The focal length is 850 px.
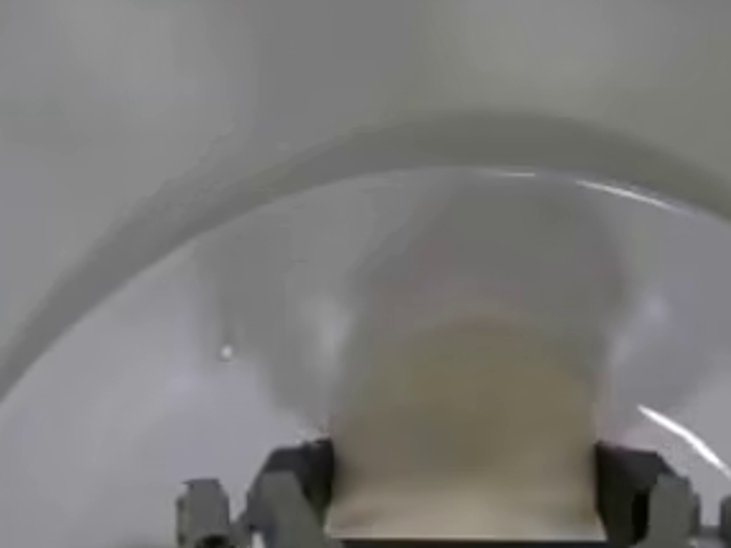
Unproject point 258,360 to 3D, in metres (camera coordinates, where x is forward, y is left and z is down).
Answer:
(0.238, 0.029, 0.024)

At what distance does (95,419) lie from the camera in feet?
0.766

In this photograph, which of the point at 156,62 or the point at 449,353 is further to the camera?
the point at 156,62

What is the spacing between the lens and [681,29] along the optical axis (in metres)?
0.260

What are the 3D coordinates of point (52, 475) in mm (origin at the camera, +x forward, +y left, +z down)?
(232, 84, 54)

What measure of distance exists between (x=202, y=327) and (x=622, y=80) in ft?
0.484

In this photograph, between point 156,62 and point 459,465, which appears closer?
point 459,465

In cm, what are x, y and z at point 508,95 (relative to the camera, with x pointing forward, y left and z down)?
(25.9, -4.4, -5.5)

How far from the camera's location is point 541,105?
0.848ft

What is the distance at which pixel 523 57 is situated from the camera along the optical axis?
10.26 inches

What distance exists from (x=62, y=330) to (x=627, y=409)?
167mm

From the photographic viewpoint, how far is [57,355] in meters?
0.230

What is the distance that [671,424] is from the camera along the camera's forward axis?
236mm

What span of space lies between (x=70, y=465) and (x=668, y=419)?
0.545 ft

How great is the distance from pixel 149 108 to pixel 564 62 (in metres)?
0.129

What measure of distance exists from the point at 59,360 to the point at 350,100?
0.112 metres

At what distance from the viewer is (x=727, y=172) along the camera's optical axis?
254mm

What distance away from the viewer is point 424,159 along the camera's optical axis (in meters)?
0.258

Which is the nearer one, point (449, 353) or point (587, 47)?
point (449, 353)

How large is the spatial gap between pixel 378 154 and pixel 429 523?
10.9 centimetres

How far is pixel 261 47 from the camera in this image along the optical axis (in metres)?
0.265
